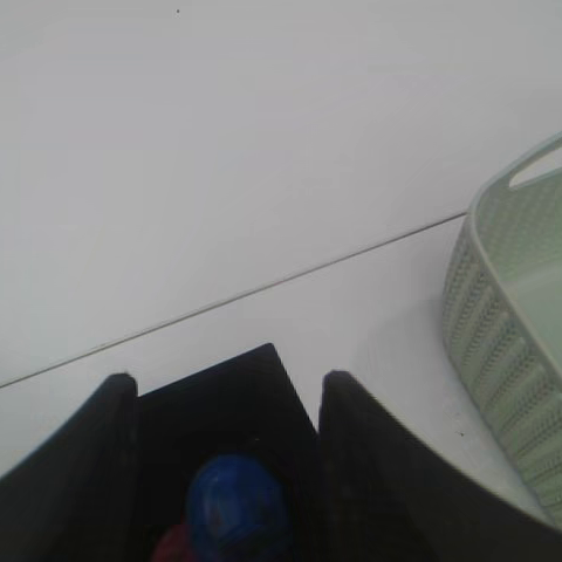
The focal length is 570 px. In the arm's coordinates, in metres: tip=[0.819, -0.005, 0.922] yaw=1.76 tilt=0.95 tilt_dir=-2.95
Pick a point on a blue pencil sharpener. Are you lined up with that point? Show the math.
Blue pencil sharpener: pixel (238, 509)
Going straight down, the gripper lands at: (226, 515)
Offset right in the picture ≈ 0.004 m
Offset up in the picture ≈ 0.001 m
Picture right, in the arm's axes = (cos(yaw), sin(yaw)) = (cos(1.76), sin(1.76)) = (-0.188, 0.982)
Picture up, in the arm's axes = (-sin(yaw), cos(yaw)) = (-0.982, -0.188)
Move = offset right × picture right + offset up × picture up = 0.004 × (-0.188, 0.982) + 0.001 × (-0.982, -0.188) = (-0.002, 0.004) m
New position = tip + move = (0.819, -0.005) + (-0.002, 0.004) = (0.817, -0.001) m
Length of the move = √((-0.002)² + 0.004²) = 0.004 m
Lined up (within 0.02 m)? 0.004 < 0.02, so yes
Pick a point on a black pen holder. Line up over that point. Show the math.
Black pen holder: pixel (230, 404)
Going straight down, the gripper lands at: (226, 515)
Offset right in the picture ≈ 0.001 m
Offset up in the picture ≈ 0.029 m
Picture right, in the arm's axes = (cos(yaw), sin(yaw)) = (cos(1.76), sin(1.76)) = (-0.188, 0.982)
Picture up, in the arm's axes = (-sin(yaw), cos(yaw)) = (-0.982, -0.188)
Move = offset right × picture right + offset up × picture up = 0.001 × (-0.188, 0.982) + 0.029 × (-0.982, -0.188) = (-0.029, -0.004) m
New position = tip + move = (0.819, -0.005) + (-0.029, -0.004) = (0.790, -0.009) m
Length of the move = √((-0.029)² + (-0.004)²) = 0.029 m
Lined up before the move (within 0.02 m)? 0.029 ≥ 0.02, so no
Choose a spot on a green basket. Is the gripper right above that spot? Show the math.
Green basket: pixel (522, 353)
Going straight down, the gripper lands at: (226, 515)
Offset right in the picture ≈ 0.109 m
Offset up in the picture ≈ 0.050 m
Picture right, in the arm's axes = (cos(yaw), sin(yaw)) = (cos(1.76), sin(1.76)) = (-0.188, 0.982)
Picture up, in the arm's axes = (-sin(yaw), cos(yaw)) = (-0.982, -0.188)
Move = offset right × picture right + offset up × picture up = 0.109 × (-0.188, 0.982) + 0.050 × (-0.982, -0.188) = (-0.070, 0.098) m
New position = tip + move = (0.819, -0.005) + (-0.070, 0.098) = (0.749, 0.093) m
Length of the move = √((-0.070)² + 0.098²) = 0.120 m
Lined up (within 0.02 m)? 0.120 ≥ 0.02, so no
